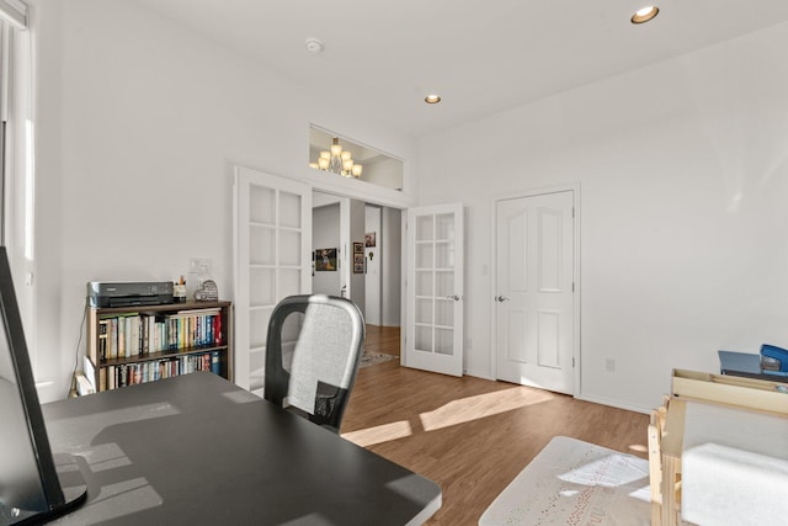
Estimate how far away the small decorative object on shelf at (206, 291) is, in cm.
260.4
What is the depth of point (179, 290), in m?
2.479
